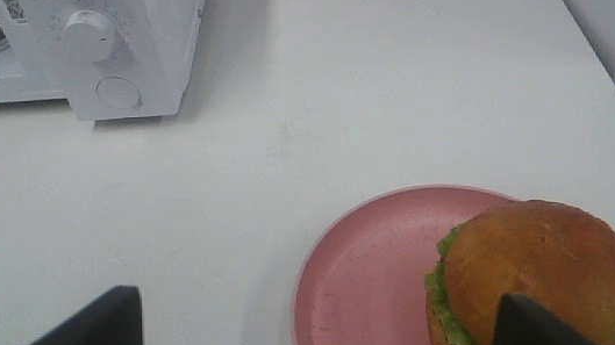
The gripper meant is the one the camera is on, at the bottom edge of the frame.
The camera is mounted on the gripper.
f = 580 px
The gripper must shift which way to line up with the round pink plate located at 363,318, left or right?

right

